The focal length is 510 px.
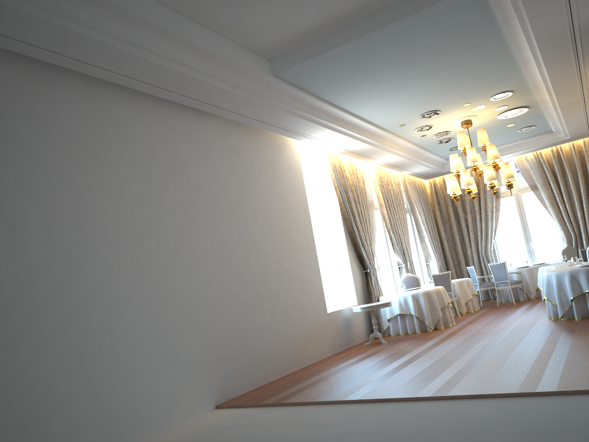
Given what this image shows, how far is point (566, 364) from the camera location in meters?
5.56

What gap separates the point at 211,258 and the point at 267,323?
1526 millimetres

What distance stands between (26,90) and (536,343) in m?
7.05

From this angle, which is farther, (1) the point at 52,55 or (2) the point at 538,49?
(2) the point at 538,49

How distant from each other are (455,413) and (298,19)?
4.78m

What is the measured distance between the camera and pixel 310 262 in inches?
375

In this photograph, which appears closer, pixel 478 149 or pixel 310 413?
pixel 310 413

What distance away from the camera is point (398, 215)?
13707 millimetres

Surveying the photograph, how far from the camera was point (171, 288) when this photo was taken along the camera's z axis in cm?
642

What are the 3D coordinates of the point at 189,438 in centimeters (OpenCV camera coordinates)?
(-110, 227, 533)

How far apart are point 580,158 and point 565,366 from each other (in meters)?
10.9

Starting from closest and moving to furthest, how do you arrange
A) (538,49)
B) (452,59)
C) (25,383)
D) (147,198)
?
(25,383)
(147,198)
(538,49)
(452,59)

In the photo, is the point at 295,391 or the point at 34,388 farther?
the point at 295,391

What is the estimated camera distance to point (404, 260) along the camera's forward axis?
13.4m

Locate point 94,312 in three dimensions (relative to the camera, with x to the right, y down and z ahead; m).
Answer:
(-2.12, 0.97, 5.41)

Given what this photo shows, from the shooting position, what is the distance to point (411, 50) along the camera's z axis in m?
7.21

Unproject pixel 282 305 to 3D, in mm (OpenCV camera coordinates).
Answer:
(-195, 1402, 8429)

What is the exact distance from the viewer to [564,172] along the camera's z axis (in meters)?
14.7

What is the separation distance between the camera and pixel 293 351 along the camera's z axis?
839 centimetres

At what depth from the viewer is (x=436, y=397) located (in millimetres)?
5148

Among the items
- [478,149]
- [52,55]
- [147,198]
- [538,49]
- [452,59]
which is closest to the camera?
[52,55]

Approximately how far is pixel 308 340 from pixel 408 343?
1.88 meters

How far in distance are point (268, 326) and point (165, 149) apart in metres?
3.13
